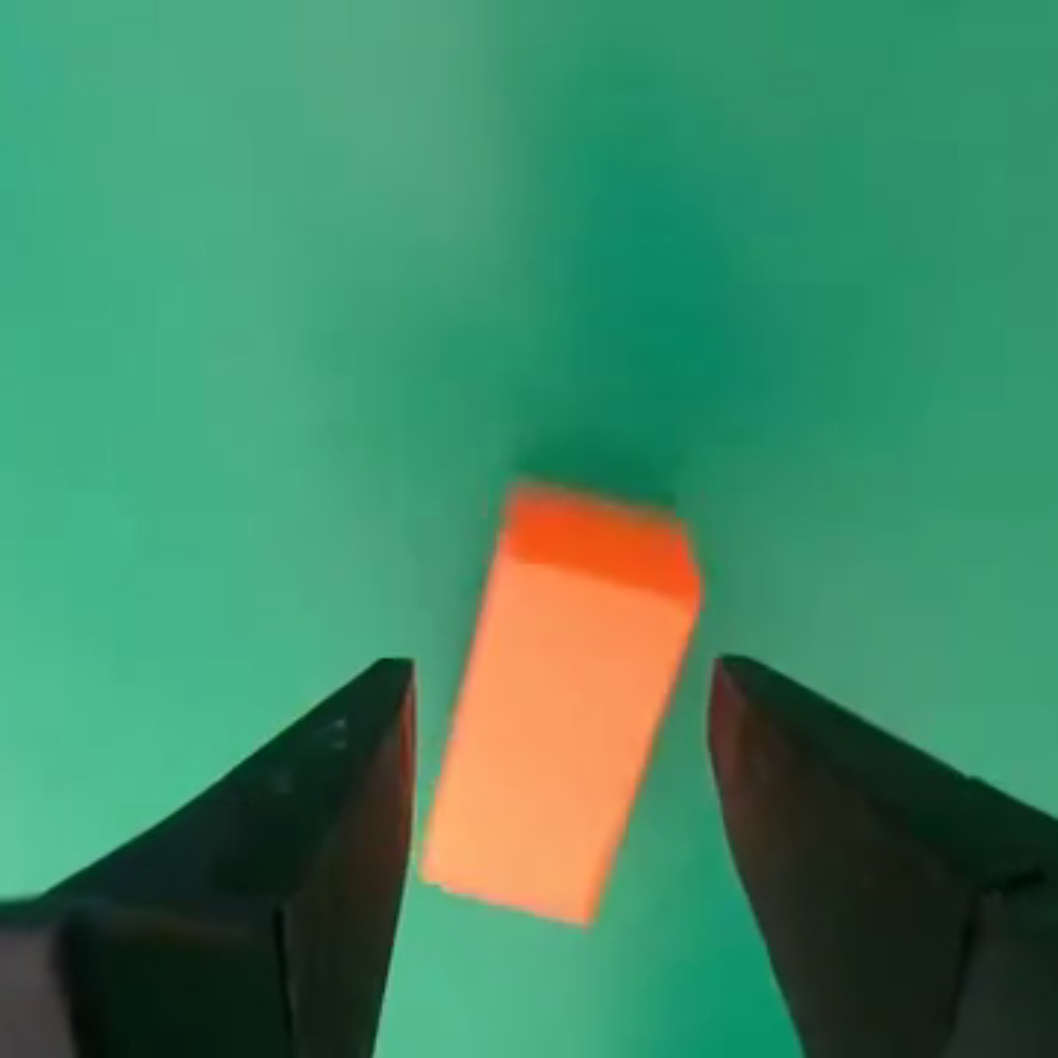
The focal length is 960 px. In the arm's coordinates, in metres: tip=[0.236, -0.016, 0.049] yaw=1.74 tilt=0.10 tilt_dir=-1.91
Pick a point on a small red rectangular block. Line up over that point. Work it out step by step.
Small red rectangular block: pixel (559, 700)
Spot straight below the gripper: (583, 645)
Offset right in the image ≈ -0.003 m
Offset up in the image ≈ -0.009 m
Image right, in the arm's axes = (cos(yaw), sin(yaw)) = (cos(1.74), sin(1.74)) = (-0.168, 0.986)
Image up, in the arm's axes = (-sin(yaw), cos(yaw)) = (-0.986, -0.168)
Move = offset right * image right + offset up * image up = -0.003 * (-0.168, 0.986) + (-0.009) * (-0.986, -0.168) = (0.009, -0.001) m
Goal = tip + move = (0.236, -0.016) + (0.009, -0.001) = (0.245, -0.017) m
Distance to move = sqrt(0.009^2 + (-0.001)^2) = 0.009 m
Lined up already (within 0.02 m)? 0.009 < 0.02, so yes
